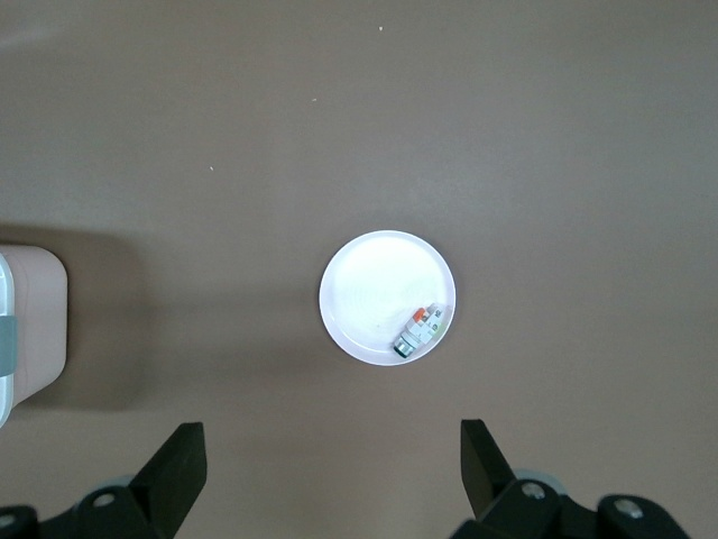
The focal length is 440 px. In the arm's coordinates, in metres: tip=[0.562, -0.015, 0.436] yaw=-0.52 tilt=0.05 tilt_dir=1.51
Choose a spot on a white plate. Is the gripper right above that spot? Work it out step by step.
White plate: at (365, 292)
Where the gripper would land: (357, 291)
Error right in the picture ≈ 0.010 m
Error up in the picture ≈ -0.002 m
Picture right, in the arm's axes = (cos(yaw), sin(yaw)) = (cos(-0.52), sin(-0.52)) = (0.868, -0.497)
Picture up, in the arm's axes = (-sin(yaw), cos(yaw)) = (0.497, 0.868)
Move = error right · picture right + error up · picture up = 0.010 · (0.868, -0.497) + (-0.002) · (0.497, 0.868) = (0.008, -0.007) m
Goal = tip + move = (0.562, -0.015) + (0.008, -0.007) = (0.570, -0.022) m
Length of the move = √(0.008² + (-0.007)²) = 0.011 m
Lined up (within 0.02 m)? 0.011 < 0.02, so yes
